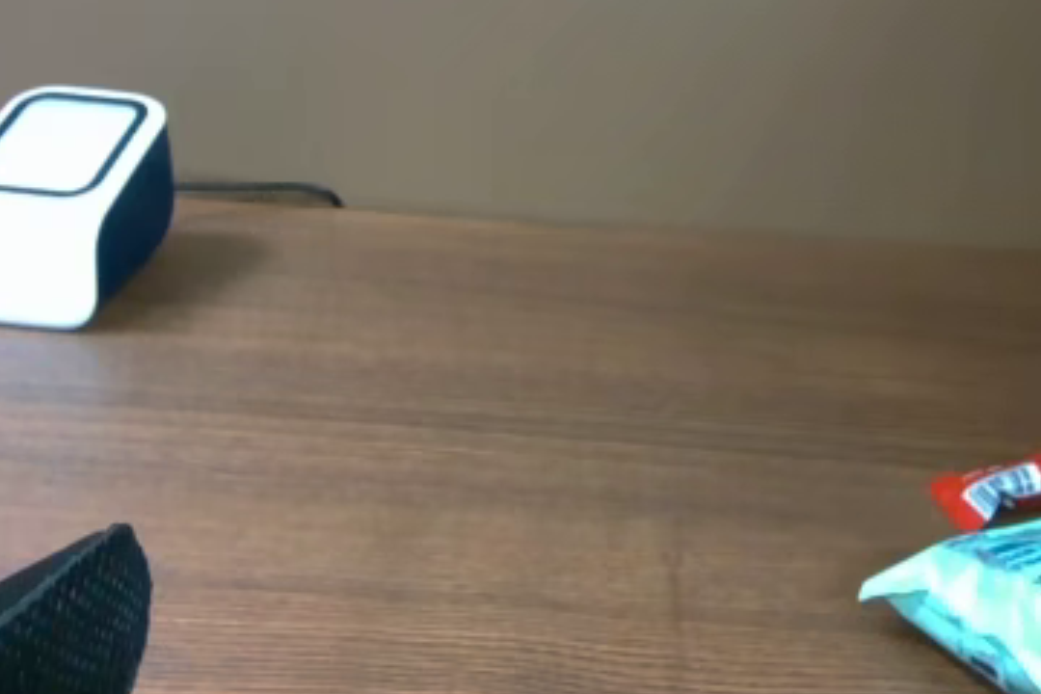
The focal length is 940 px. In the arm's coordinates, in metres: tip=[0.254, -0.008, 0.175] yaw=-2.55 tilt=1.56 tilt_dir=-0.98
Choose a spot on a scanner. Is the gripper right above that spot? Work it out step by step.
Scanner: pixel (47, 203)
Going straight down, the gripper lands: below the image
Gap right in the image ≈ -0.256 m
Gap up in the image ≈ 0.338 m
Image right, in the arm's axes = (cos(yaw), sin(yaw)) = (cos(-2.55), sin(-2.55)) = (-0.830, -0.558)
Image up, in the arm's axes = (-sin(yaw), cos(yaw)) = (0.558, -0.830)
Move = gap right × image right + gap up × image up = -0.256 × (-0.830, -0.558) + 0.338 × (0.558, -0.830) = (0.401, -0.138) m
Goal = tip + move = (0.254, -0.008) + (0.401, -0.138) = (0.655, -0.146) m
Distance to move = √(0.401² + (-0.138)²) = 0.424 m
Lined up (within 0.02 m)? 0.424 ≥ 0.02, so no
